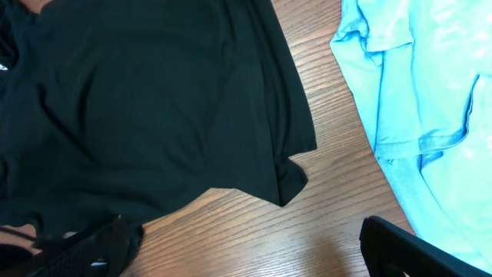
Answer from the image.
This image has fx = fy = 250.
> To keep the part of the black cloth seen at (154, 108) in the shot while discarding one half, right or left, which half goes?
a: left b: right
b: right
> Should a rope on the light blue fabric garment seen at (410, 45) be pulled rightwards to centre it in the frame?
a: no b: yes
a: no
